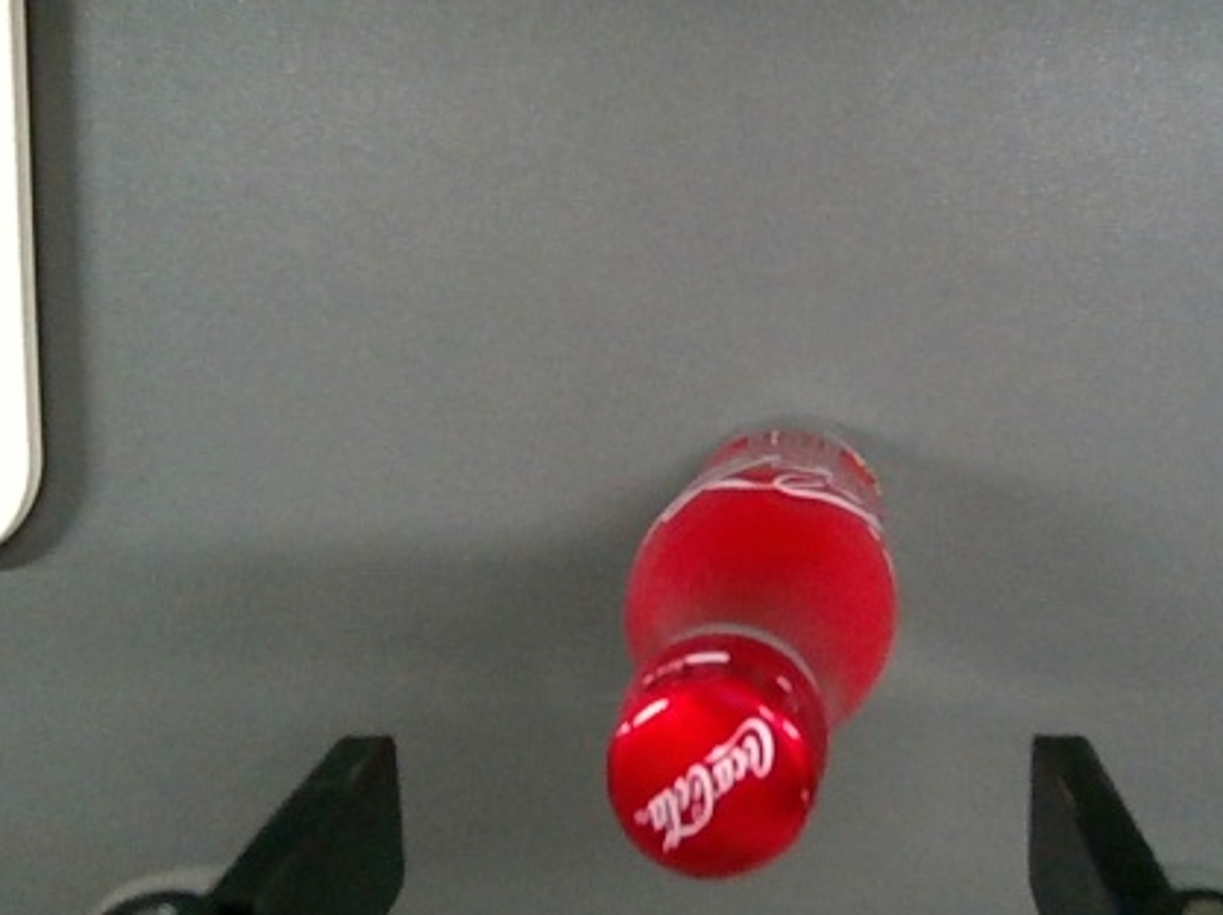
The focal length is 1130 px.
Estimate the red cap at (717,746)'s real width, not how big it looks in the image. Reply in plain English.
The physical width of the red cap at (717,746) comes out to 1.0 in.
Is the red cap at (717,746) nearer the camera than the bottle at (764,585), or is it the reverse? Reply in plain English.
In the depth comparison of the red cap at (717,746) and the bottle at (764,585), the closer one is the red cap.
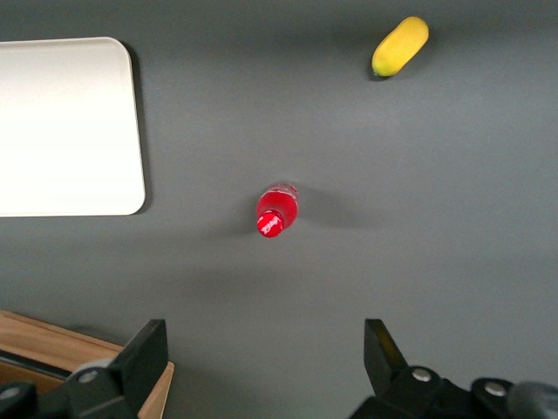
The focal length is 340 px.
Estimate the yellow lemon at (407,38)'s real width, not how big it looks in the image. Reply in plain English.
The physical width of the yellow lemon at (407,38) comes out to 1.7 in.
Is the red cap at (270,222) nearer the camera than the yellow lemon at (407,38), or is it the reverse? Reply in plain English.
In the depth comparison of the red cap at (270,222) and the yellow lemon at (407,38), the closer one is the red cap.
